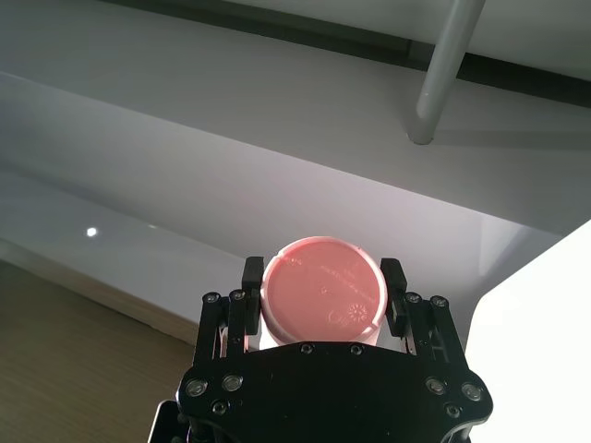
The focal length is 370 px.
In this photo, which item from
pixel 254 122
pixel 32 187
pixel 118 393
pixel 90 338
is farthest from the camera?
pixel 32 187

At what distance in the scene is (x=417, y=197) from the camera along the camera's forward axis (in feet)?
2.121

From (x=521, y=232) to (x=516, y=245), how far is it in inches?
1.72

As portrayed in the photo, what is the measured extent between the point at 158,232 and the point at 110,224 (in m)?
0.168

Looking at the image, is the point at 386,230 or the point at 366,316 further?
the point at 386,230

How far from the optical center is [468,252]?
0.718 metres

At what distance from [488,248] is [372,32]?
0.598 m

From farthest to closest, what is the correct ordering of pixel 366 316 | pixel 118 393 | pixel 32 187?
1. pixel 32 187
2. pixel 118 393
3. pixel 366 316

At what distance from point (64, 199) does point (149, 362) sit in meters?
0.669

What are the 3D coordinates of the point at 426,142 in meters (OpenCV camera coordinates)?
(0.251, -0.162, 0.710)

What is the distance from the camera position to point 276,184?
2.556 ft

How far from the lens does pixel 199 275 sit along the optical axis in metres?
1.083

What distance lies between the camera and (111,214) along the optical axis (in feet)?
3.985

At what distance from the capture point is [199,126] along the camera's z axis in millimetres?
748

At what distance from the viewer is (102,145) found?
93.1 centimetres

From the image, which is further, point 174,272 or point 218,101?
point 174,272

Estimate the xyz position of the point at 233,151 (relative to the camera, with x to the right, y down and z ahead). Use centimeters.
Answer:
(-13.3, -15.2, 75.3)

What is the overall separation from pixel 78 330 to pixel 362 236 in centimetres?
84.8

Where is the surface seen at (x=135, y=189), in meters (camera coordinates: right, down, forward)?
(-0.471, -0.104, 1.051)

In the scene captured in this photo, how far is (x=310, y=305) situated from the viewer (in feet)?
0.495

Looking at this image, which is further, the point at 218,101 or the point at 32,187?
the point at 32,187

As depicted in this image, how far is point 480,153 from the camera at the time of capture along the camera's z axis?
701 millimetres

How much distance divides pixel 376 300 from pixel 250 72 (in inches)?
32.17
